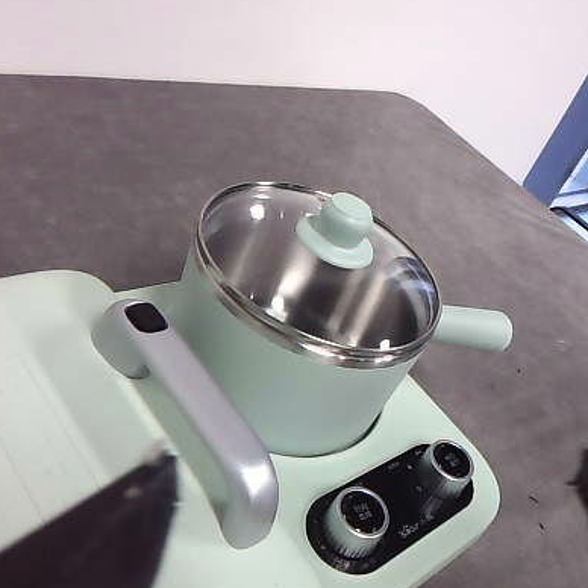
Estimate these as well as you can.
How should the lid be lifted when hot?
By its top knob, carefully.
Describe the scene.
A pale green countertop cooking appliance sits on a dark grey table, with a matching pot covered by a clear lid. A silver handle arches across the appliance, and two knobs are set in a black panel at the front. The wall behind is plain and light-coloured.
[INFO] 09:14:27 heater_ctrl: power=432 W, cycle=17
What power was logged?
The logged power was 432 W.
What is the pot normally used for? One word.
Cooking
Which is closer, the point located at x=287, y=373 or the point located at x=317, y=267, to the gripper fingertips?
the point located at x=287, y=373
